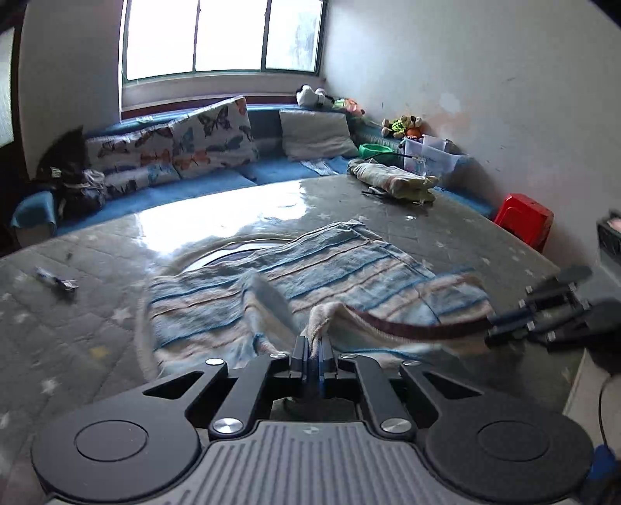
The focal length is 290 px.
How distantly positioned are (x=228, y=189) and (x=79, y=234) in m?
1.068

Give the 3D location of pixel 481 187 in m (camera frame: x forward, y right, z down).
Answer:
(1.711, 1.182, -0.594)

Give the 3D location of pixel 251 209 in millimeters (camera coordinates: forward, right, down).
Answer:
(533, -116, -121)

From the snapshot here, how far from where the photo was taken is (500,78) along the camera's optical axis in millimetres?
1261

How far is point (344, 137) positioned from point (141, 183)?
61.29 inches

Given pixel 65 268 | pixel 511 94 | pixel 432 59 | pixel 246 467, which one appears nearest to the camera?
pixel 246 467

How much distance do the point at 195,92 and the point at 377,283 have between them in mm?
2595

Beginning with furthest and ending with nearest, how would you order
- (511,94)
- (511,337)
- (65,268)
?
(511,94), (65,268), (511,337)

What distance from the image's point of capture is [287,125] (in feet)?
6.431

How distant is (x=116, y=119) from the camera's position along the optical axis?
140.3 centimetres

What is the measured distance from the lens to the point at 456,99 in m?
1.617

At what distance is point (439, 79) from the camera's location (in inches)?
65.02

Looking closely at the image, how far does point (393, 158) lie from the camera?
1.985 metres

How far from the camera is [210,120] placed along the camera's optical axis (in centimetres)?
161.3

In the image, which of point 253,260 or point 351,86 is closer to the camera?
point 253,260

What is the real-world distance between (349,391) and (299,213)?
46.2cm

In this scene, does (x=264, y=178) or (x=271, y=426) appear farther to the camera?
(x=264, y=178)

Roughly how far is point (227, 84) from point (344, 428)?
2874 millimetres

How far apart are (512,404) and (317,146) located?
2.185 m

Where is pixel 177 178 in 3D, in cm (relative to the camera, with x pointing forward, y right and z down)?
(151.3, -80.1, -55.8)

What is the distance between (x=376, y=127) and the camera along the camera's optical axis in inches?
85.49

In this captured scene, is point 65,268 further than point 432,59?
No

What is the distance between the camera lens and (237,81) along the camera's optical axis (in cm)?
221.4
